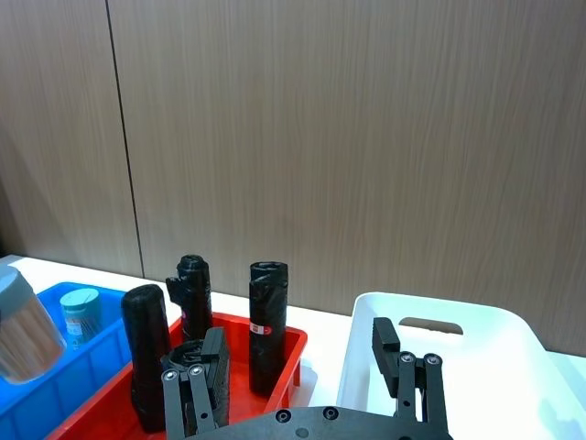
1. How far apart are point <241, 292> and point <494, 92> in real space, point to point?
approximately 519 millimetres
2. Point <450, 27> is how far from point <59, 230>?
approximately 823 millimetres
3. In three-dimensional space, how far apart are point <254, 357> and point <146, 287>?
approximately 157 millimetres
4. What depth does the camera see point <494, 92> at?
approximately 459 millimetres
5. Please report the distance between the lens and point <146, 287>.
approximately 369 millimetres
